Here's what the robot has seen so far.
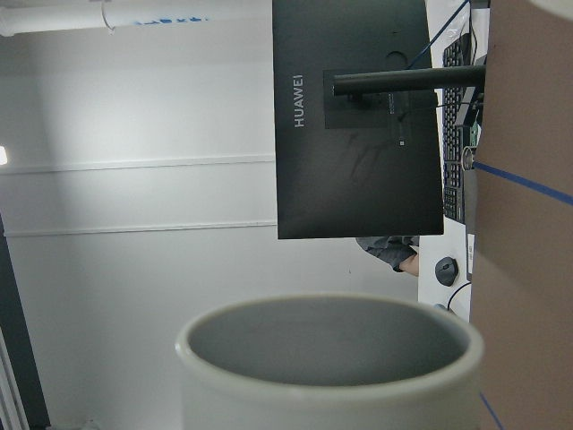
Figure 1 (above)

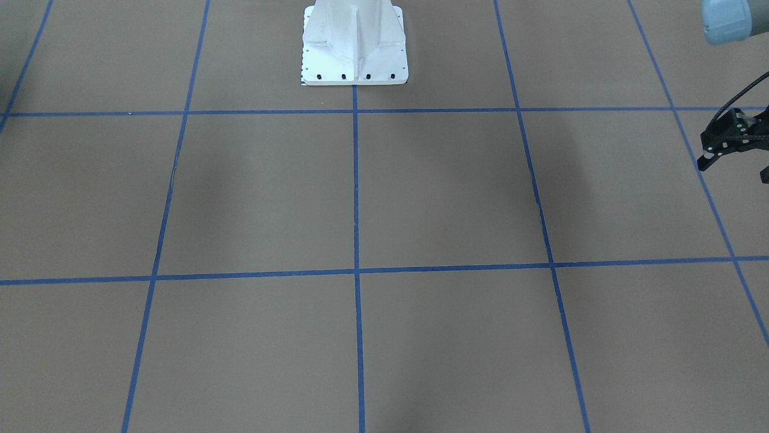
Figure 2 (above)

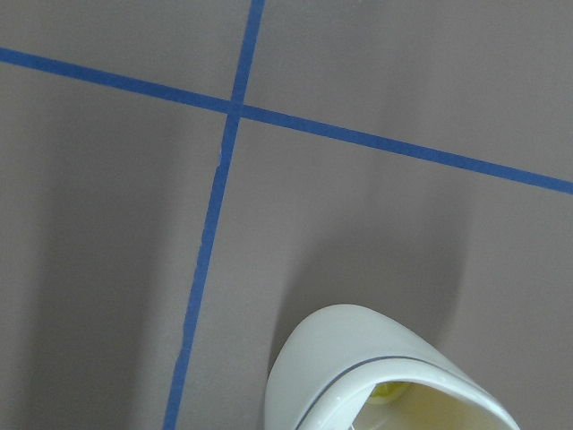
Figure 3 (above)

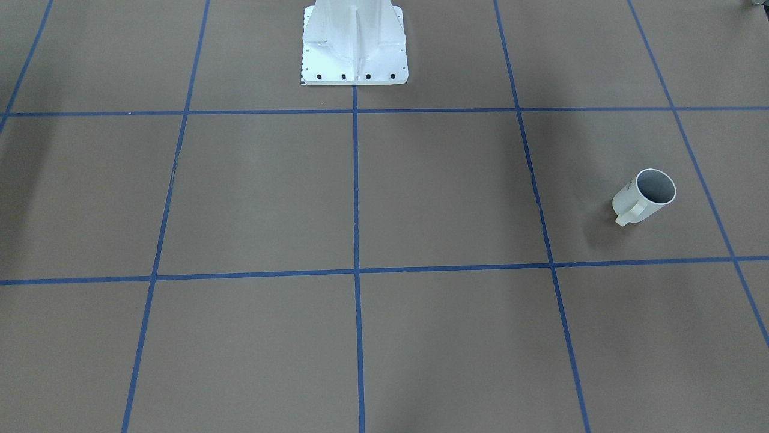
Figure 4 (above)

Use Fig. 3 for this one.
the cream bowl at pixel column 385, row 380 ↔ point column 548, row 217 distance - 0.24 meters
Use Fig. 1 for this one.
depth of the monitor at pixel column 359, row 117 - 0.80 meters
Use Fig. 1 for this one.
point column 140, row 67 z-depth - 2.52 meters
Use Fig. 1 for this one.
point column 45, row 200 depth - 2.75 meters
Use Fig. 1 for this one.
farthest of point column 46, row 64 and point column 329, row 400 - point column 46, row 64
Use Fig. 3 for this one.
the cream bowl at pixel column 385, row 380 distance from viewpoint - 0.21 meters
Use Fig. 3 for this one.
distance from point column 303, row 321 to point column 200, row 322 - 0.08 meters
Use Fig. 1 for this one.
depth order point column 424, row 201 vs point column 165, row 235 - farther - point column 165, row 235
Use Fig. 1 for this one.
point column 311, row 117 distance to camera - 0.80 meters
